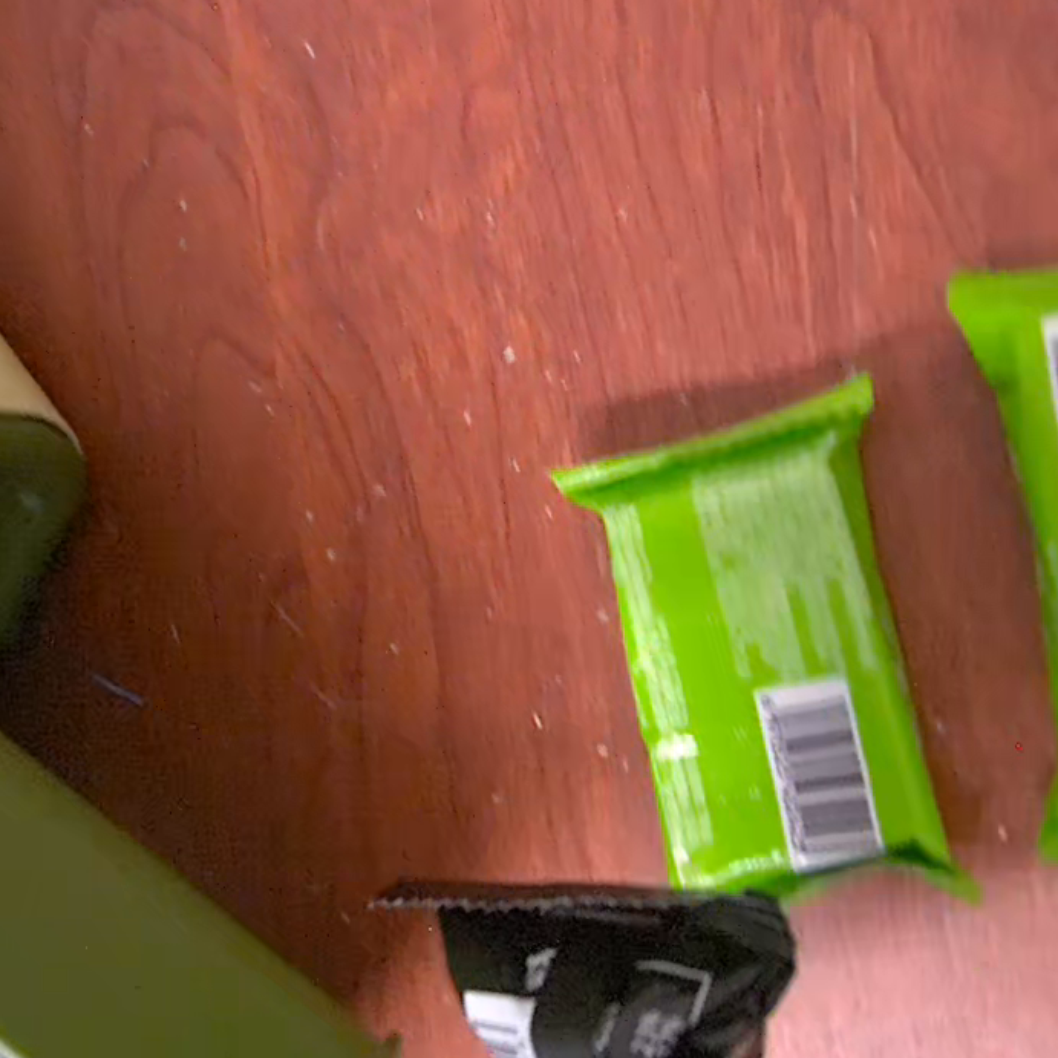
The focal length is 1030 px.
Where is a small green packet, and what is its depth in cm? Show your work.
Position in the image: (778, 651)
Opposite edges: (634, 693), (897, 639)
Apparent span = sqrt((897 - 634)**2 + (693 - 639)**2) = 268 px
True span ~ 4.1 cm
Distance = focal length * true span / apparent span = 1030 * 4.1 / 268 = 15.8 cm
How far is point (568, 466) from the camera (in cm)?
17.9
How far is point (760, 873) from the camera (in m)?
0.155
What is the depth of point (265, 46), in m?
0.199
